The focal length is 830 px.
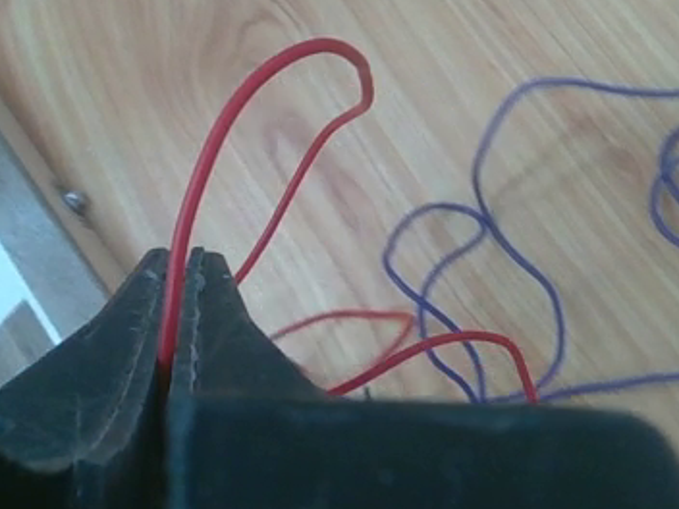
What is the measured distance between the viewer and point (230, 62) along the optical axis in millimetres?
298

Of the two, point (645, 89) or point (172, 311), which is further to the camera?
point (645, 89)

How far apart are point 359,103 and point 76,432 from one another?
0.220 m

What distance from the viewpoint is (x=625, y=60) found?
257mm

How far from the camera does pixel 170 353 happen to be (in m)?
0.095

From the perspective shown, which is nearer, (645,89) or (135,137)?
(645,89)

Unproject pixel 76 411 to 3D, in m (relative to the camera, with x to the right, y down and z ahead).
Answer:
(-0.025, 0.015, 0.076)

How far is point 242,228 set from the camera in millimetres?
286

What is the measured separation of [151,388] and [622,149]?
0.201m

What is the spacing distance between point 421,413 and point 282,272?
0.802 ft

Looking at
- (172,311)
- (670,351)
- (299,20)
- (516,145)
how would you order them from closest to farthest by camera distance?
1. (172,311)
2. (670,351)
3. (516,145)
4. (299,20)

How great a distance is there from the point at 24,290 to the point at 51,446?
233 millimetres

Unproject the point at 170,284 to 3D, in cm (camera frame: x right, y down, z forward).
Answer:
(-2.5, 0.4, 12.2)

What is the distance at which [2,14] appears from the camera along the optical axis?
1.104 ft

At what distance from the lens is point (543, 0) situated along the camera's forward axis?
266 millimetres

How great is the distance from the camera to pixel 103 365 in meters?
0.089

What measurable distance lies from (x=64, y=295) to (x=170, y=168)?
6.0cm

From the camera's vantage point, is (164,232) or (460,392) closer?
(460,392)

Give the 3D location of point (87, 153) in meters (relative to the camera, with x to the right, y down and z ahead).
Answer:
(-0.099, -0.039, 0.311)

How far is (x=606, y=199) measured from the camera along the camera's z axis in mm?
253

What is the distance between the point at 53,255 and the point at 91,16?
0.107m

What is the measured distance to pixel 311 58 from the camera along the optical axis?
0.288m

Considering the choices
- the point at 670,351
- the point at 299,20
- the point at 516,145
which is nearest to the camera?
the point at 670,351
